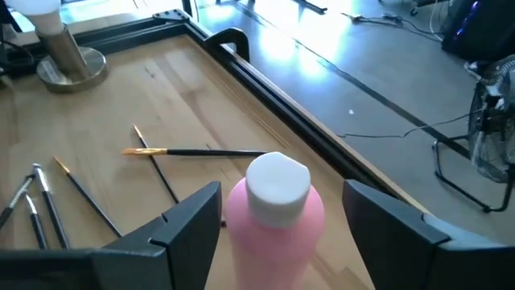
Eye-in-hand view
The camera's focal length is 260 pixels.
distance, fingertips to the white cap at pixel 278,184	0.007m.
